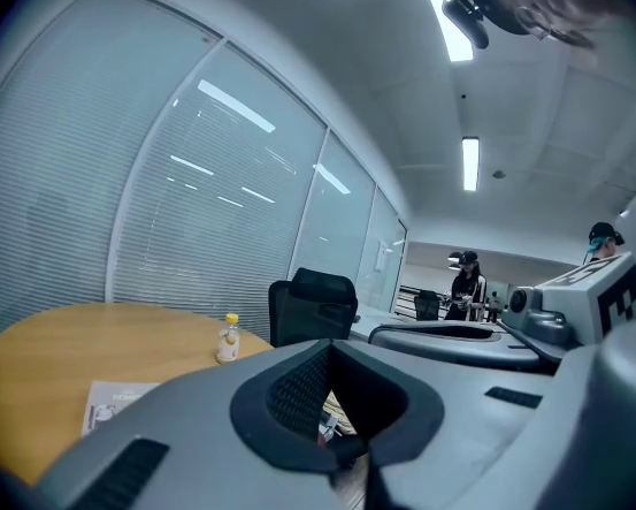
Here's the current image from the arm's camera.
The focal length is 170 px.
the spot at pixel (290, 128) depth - 114 cm
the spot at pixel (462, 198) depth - 289 cm
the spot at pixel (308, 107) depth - 120 cm
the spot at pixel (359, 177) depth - 190 cm
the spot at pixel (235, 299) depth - 105 cm
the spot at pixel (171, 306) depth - 77 cm
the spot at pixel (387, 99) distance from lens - 182 cm
